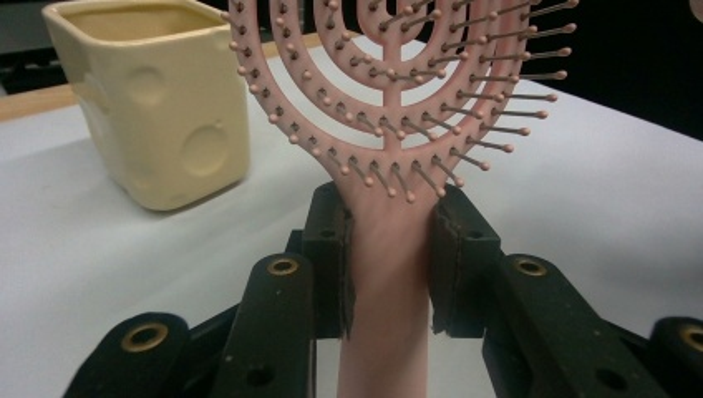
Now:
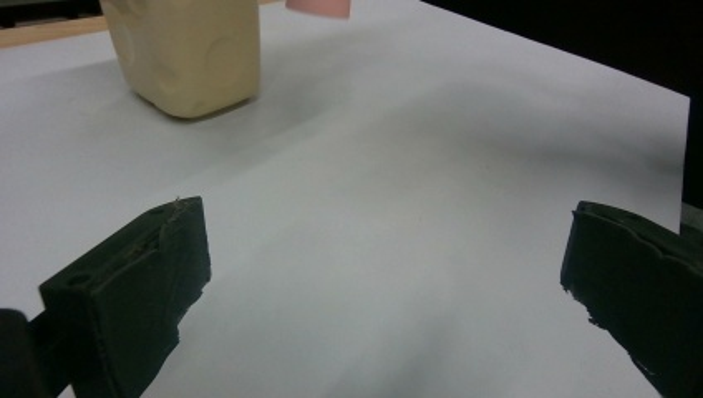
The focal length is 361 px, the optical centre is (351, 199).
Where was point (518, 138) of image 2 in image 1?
[538, 222]
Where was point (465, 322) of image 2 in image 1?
out of view
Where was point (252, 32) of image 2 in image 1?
[237, 117]
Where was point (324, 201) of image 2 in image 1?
hidden
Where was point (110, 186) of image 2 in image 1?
[63, 306]
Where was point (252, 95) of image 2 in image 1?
[241, 177]
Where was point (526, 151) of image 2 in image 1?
[548, 241]
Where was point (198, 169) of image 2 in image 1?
[166, 280]
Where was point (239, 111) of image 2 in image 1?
[225, 197]
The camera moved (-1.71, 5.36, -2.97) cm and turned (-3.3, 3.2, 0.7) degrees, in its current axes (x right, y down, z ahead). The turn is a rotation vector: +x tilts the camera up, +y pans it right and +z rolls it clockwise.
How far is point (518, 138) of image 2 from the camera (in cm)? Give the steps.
Same point in image 1: (538, 222)
Lens distortion: small
With the camera's turn undone = (538, 222) rotated by (3.3, -3.2, -0.7) degrees = (513, 199)
Shift in y = 199 - 138 = 61 px
Pixels from centre = 199 - 199 = 0 px
Depth = (focal length · move down - pixels from centre · move ahead) / shift = (361 · 5.36 - 0 · (-2.97)) / 61 = (1934.96 - 0) / 61 = 1934.96 / 61 = 31.7 cm
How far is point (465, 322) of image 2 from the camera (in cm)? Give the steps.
Same point in image 1: out of view, so can't triangulate
Depth ≈ 17.5 cm
